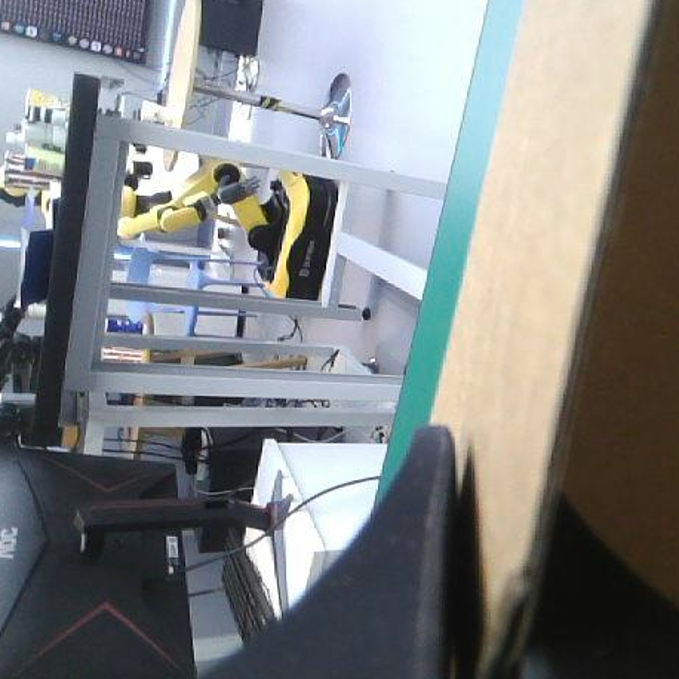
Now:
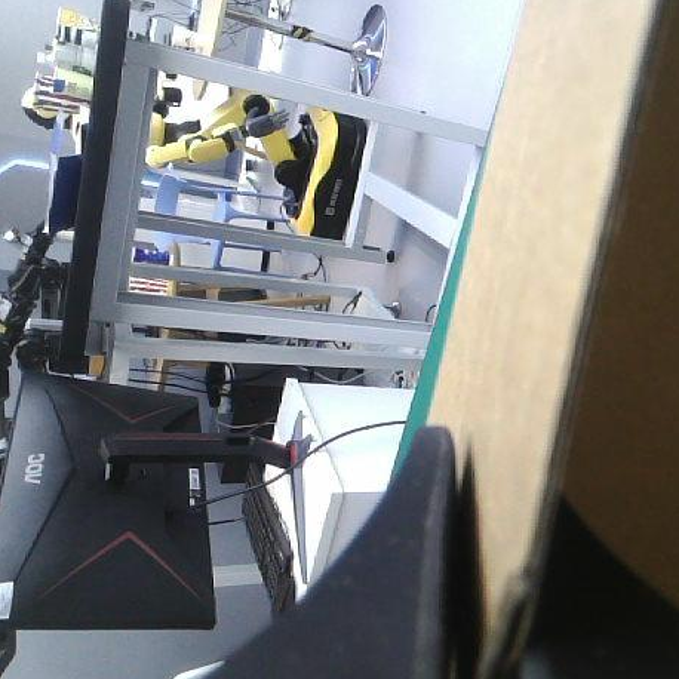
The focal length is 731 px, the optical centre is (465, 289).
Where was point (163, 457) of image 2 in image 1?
[140, 525]
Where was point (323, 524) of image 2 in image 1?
[306, 583]
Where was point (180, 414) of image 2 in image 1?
[157, 481]
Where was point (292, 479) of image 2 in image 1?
[273, 541]
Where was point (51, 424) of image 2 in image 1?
[24, 498]
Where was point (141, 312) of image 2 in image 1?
[116, 380]
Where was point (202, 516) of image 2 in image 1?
[181, 585]
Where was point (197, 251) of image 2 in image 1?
[171, 320]
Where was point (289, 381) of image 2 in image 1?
[268, 442]
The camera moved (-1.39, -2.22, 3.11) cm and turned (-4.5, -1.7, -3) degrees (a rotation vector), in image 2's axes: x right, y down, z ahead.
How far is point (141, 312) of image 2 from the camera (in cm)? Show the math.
In image 1: (116, 380)
Lens distortion: small
Corrected for the turn = (116, 380) rotated by (4.5, 1.7, 3) degrees = (141, 304)
Disparity in y = 304 − 312 = -8 px, too small to triangulate
Estimated depth ≈ 191.4 cm
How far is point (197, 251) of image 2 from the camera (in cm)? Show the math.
In image 1: (171, 320)
Lens distortion: small
Corrected for the turn = (171, 320) rotated by (4.5, 1.7, 3) degrees = (196, 248)
Disparity in y = 248 − 251 = -3 px, too small to triangulate
Estimated depth ≈ 352.1 cm
